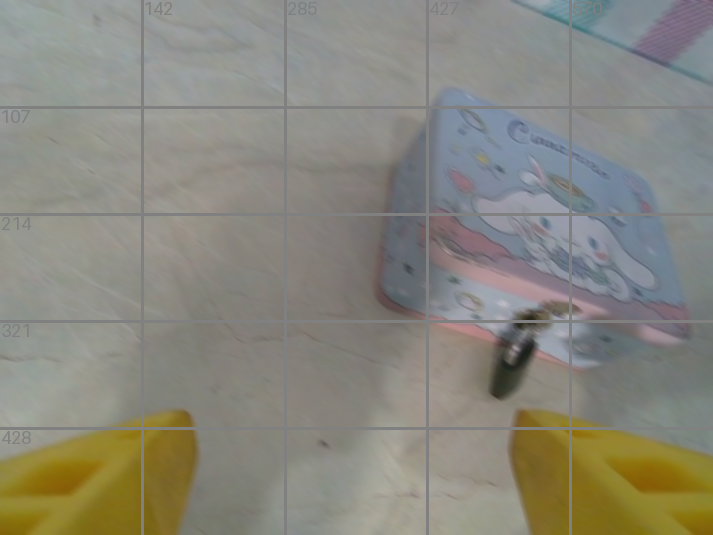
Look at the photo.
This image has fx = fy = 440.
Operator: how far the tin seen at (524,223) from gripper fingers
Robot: Approx. 18.5 cm
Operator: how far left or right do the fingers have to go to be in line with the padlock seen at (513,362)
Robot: 9.2 cm right
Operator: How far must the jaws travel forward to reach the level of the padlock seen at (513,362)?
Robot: Approx. 13.1 cm
